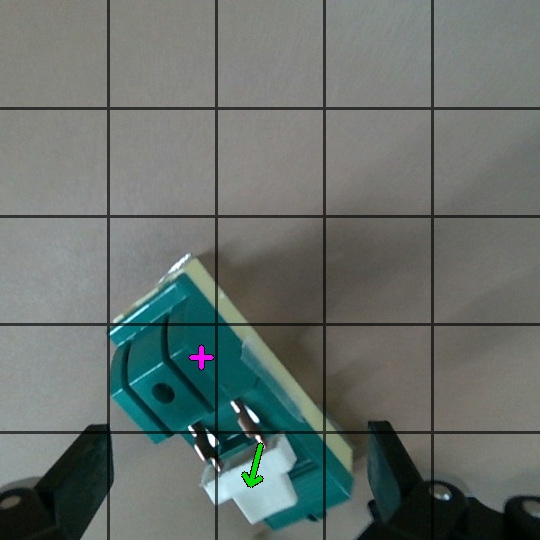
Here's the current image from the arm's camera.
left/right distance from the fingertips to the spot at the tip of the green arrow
Right by 4 millimeters

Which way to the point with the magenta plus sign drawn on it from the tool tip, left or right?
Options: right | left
left

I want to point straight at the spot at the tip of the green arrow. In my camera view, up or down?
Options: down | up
down

